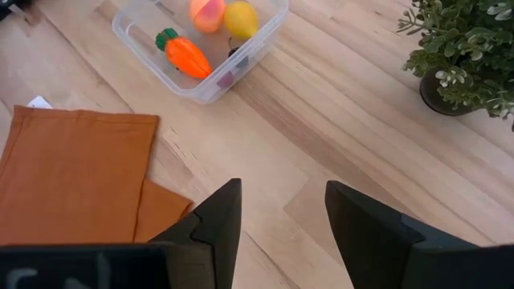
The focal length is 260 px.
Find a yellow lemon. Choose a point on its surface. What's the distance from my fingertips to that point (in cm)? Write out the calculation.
Where the fingertips would meet: pixel (281, 190), depth ≈ 10.9 cm
Yellow lemon: pixel (239, 18), depth ≈ 33.1 cm
Ahead = object depth - fingertip depth = 33.1 - 10.9 = 22.2 cm
Right of the fingertips ≈ -3.2 cm
Down from the fingertips ≈ -18.1 cm
Total distance = √(ahead² + right² + down²) = √(22.2² + (-3.2)² + (-18.1)²) = 28.8 cm
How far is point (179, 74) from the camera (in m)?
0.366
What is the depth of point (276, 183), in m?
0.303
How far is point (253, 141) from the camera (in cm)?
32.2
